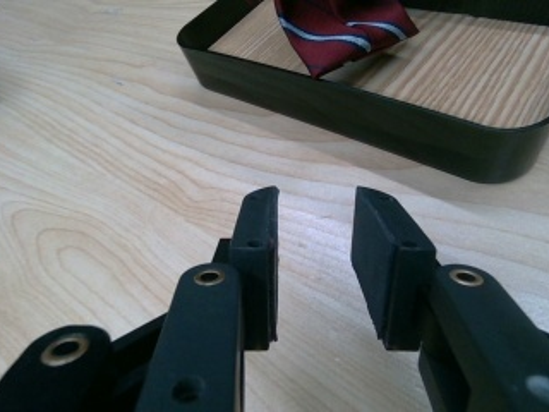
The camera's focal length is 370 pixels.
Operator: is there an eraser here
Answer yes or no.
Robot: no
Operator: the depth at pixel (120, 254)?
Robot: 176 millimeters
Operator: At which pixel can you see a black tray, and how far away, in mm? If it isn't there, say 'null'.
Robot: (369, 112), 156 millimeters
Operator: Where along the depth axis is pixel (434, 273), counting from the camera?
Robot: 71 millimeters
